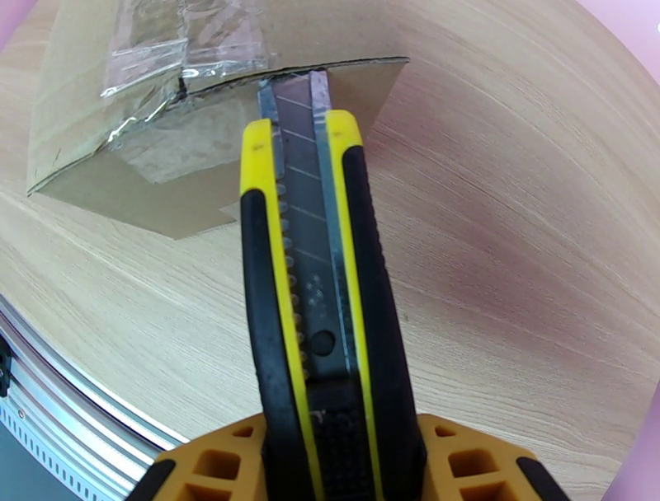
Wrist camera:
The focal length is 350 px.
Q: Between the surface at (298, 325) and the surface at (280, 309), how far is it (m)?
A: 0.006m
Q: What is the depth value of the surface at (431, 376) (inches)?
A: 9.9in
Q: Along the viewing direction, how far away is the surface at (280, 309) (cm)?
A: 6.9cm
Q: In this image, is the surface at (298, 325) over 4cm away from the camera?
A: Yes
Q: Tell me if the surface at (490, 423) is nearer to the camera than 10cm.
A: No
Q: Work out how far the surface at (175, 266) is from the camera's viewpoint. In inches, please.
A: 9.3in
